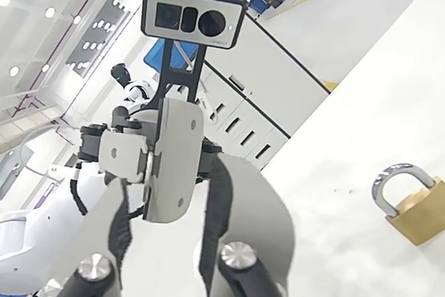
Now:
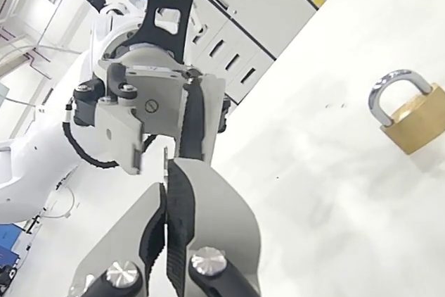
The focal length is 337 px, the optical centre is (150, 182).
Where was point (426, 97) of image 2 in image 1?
[429, 190]
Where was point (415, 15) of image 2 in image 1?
[418, 107]
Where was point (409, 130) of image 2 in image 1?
[415, 222]
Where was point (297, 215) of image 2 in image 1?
out of view
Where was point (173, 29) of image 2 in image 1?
moved
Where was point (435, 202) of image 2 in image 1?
out of view
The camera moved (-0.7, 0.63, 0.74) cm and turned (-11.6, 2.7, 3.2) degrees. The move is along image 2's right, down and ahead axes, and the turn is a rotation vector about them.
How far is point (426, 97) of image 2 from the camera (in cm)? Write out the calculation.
Match in image 1: (429, 190)
Lens distortion: too large to triangulate
Estimated depth ≈ 21.9 cm
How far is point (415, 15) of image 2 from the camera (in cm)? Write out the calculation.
Match in image 1: (418, 107)
Lens distortion: too large to triangulate
Estimated depth ≈ 30.4 cm
